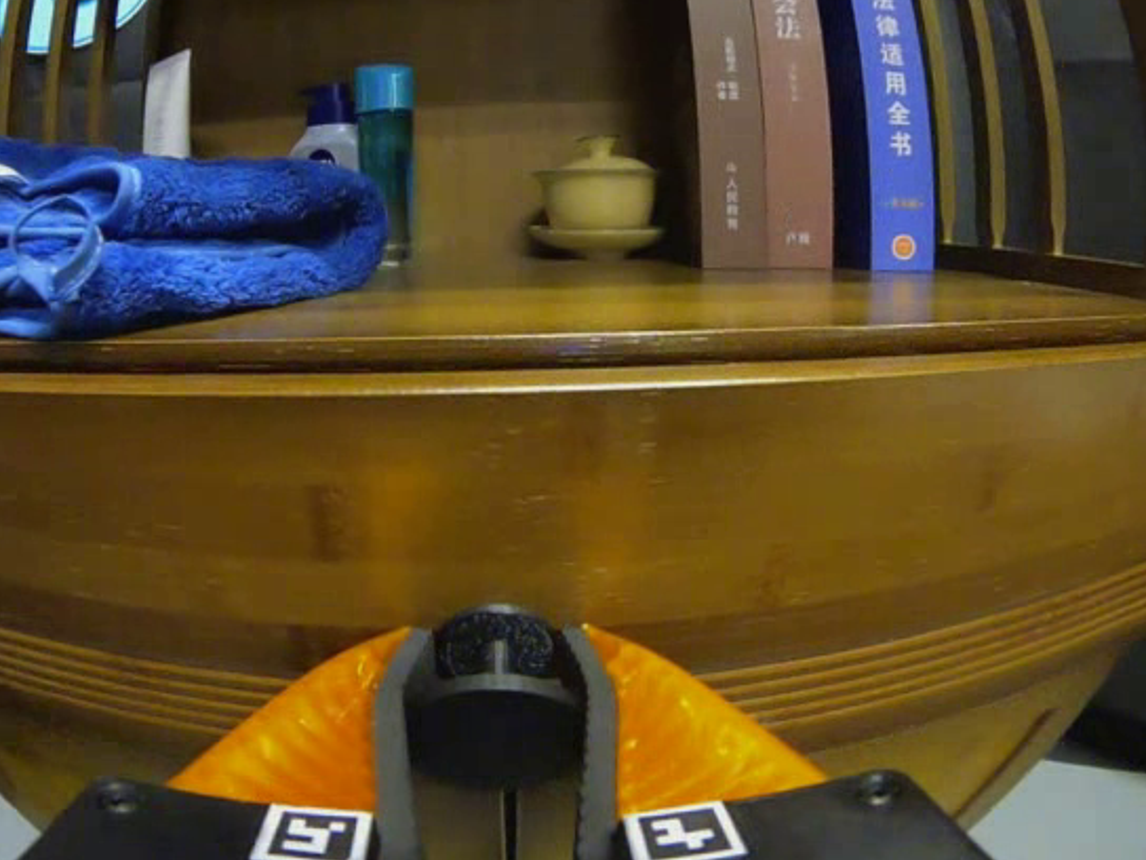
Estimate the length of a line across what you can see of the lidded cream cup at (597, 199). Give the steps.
True size ≈ 6.8 cm
Endpoints: (540, 199), (654, 199)
Size in pixels = 654 - 540 = 114 px
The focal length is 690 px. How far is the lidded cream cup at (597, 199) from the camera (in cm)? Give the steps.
Distance from the camera = focal length · true size / size in pixels = 690 · 6.8 / 114 = 41.2 cm
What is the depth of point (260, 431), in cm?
12.8
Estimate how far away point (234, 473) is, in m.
0.129
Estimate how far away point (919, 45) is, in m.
0.310
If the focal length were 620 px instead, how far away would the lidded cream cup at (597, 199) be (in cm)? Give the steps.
Distance from the camera = focal length · true size / size in pixels = 620 · 6.8 / 114 = 37.0 cm
